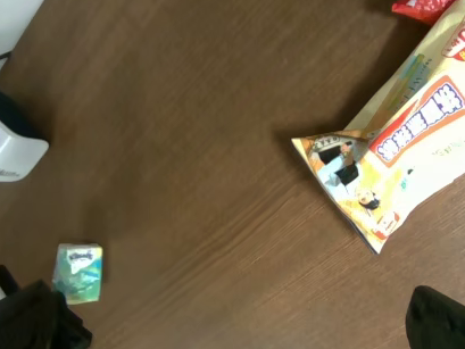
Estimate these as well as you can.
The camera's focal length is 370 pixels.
**Should the jaws be shifted right to match up with the green packet @ column 77, row 271? Answer yes or no.**
No.

**Would the green packet @ column 77, row 271 remain out ahead of the end effector after it moves 500 millimetres forward? Answer yes or no.**
No.

